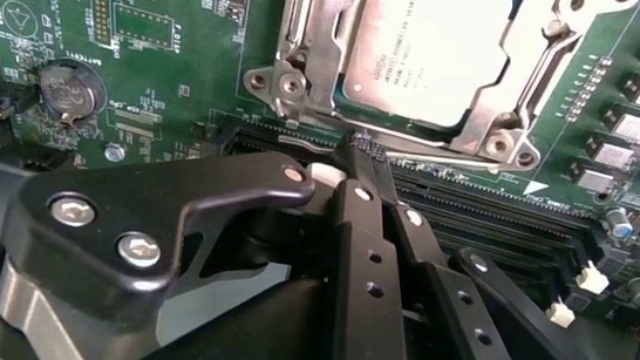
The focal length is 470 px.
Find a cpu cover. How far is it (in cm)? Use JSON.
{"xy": [559, 53], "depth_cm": 13.2}
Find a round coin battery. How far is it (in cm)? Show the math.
Position in the image: (68, 88)
Endpoints: (57, 61), (84, 119)
Size in the image = √((84 − 57)² + (119 − 61)²) = 64 px
Actual size ≈ 2.1 cm
Distance from the camera = focal length × actual size ÷ size in the image = 470 × 2.1 ÷ 64 = 15.4 cm
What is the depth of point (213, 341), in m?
0.07
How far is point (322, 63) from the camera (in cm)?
14.2
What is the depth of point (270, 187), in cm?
10.5
